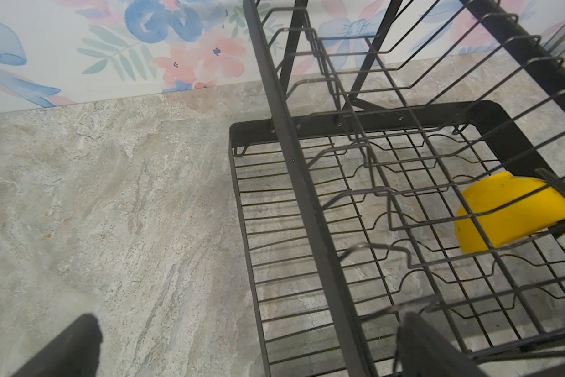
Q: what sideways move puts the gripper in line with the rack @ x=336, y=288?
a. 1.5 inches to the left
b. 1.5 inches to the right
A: b. 1.5 inches to the right
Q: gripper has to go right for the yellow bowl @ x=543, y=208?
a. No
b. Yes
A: b. Yes
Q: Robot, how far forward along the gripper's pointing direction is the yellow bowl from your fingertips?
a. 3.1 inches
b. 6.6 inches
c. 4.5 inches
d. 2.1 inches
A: b. 6.6 inches
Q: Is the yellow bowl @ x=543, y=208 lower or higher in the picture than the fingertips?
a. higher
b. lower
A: a. higher
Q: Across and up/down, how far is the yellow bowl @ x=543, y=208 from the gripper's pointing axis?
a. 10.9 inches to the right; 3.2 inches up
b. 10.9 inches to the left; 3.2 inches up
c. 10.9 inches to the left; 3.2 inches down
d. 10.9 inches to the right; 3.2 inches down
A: d. 10.9 inches to the right; 3.2 inches down
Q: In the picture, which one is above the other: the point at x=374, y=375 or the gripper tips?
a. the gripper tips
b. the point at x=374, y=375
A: a. the gripper tips
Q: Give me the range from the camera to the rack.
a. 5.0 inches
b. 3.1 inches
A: a. 5.0 inches
